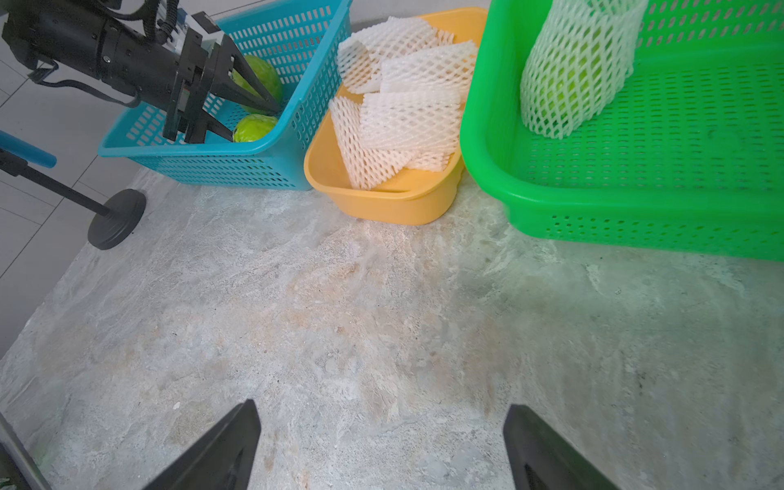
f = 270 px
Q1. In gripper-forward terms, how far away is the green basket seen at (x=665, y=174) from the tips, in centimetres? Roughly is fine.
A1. Approx. 18 centimetres.

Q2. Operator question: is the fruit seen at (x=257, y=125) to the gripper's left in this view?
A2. Yes

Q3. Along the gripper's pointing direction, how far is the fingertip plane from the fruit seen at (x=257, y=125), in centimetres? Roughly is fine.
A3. Around 31 centimetres forward.

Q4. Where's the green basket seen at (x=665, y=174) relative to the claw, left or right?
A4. The answer is right.

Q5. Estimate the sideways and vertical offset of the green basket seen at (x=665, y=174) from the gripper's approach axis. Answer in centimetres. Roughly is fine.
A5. Move 24 centimetres right and 4 centimetres up.

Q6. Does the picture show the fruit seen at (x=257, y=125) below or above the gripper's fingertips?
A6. In the picture, the fruit seen at (x=257, y=125) is above the gripper's fingertips.

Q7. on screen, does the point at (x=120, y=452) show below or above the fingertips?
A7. In the frame, the point at (x=120, y=452) is below the fingertips.

